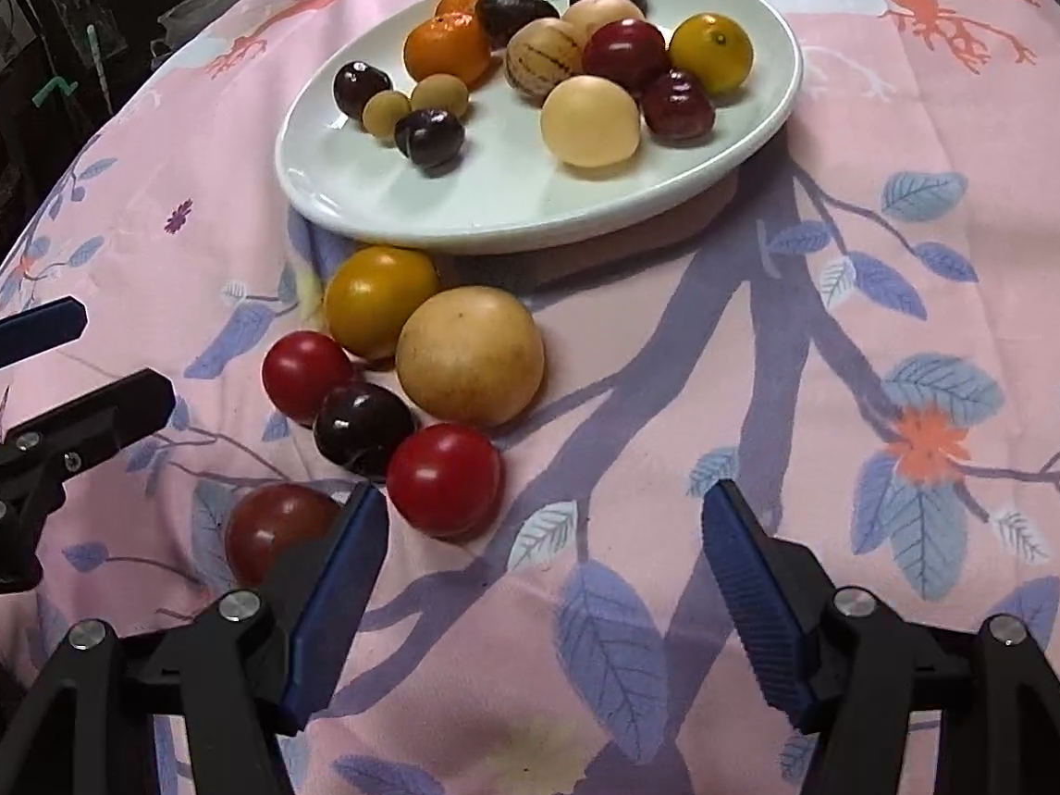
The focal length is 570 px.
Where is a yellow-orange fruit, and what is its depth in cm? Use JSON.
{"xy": [381, 299], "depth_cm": 18.0}
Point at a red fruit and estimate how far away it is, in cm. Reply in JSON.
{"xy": [307, 376], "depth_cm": 17.2}
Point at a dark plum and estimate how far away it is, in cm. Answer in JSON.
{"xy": [363, 428], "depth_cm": 15.8}
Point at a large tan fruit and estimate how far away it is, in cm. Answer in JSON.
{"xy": [469, 354], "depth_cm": 16.0}
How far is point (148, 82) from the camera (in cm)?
47.1
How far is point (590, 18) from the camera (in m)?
0.252
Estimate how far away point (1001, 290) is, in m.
0.159
